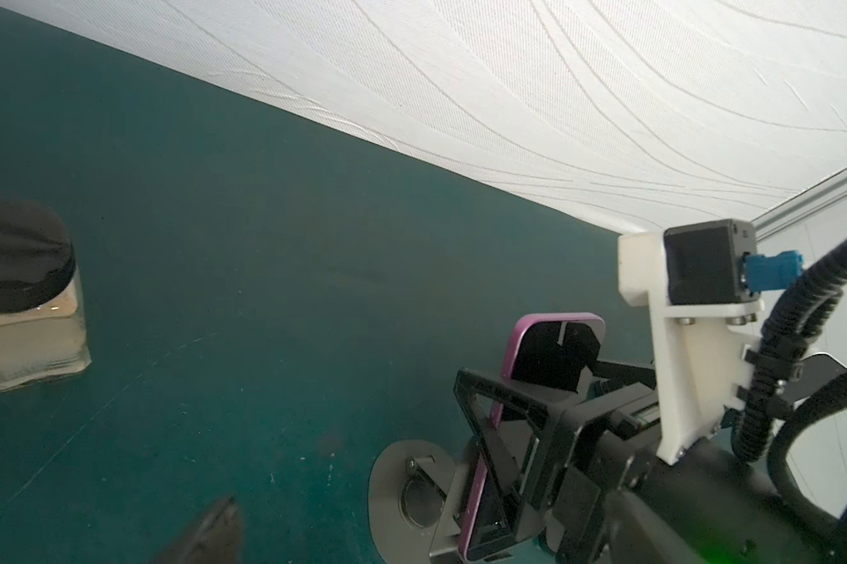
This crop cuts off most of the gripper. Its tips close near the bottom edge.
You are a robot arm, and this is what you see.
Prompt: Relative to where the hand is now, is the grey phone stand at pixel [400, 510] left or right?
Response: Left

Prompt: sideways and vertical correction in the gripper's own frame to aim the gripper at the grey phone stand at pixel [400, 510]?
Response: 13 millimeters to the left, 190 millimeters down

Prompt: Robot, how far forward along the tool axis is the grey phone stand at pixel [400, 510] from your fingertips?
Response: 143 millimeters

